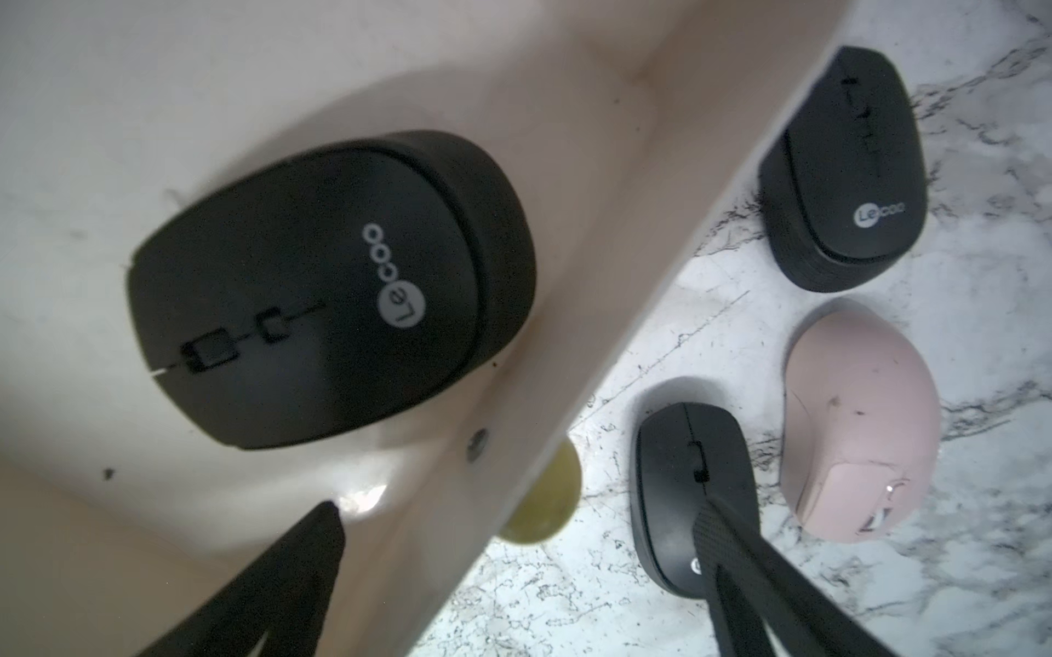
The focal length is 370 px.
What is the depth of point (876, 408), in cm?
16.2
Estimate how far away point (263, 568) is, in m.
0.068
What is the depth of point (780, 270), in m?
0.184
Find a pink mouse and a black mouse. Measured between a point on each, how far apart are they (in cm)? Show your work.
Pink mouse: at (860, 450), depth ≈ 16.5 cm
Black mouse: at (841, 172), depth ≈ 15.4 cm
Difference across the image ≈ 11.4 cm
Depth difference = 16.5 - 15.4 = 1.1 cm
Total distance = √(difference across the image² + depth difference²) = √(11.4² + 1.1²) = 11.5 cm
